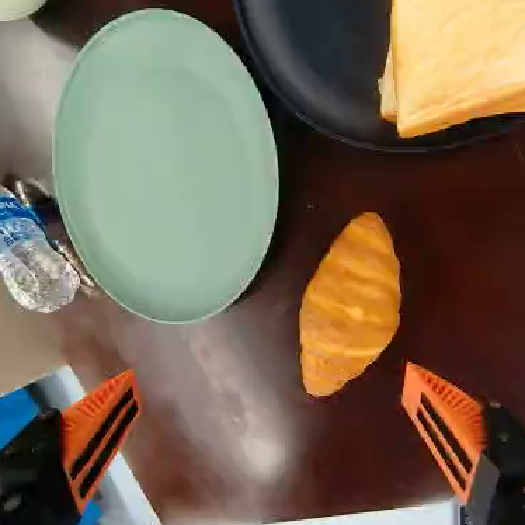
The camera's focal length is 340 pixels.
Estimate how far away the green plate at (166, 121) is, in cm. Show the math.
True size ≈ 25.4 cm
Endpoints: (166, 10), (166, 323)
Size in pixels = 323 - 10 = 313 px
Distance = focal length · true size / size in pixels = 340 · 25.4 / 313 = 27.6 cm
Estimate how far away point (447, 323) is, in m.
0.235
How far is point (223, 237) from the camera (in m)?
0.291
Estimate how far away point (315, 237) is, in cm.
26.2
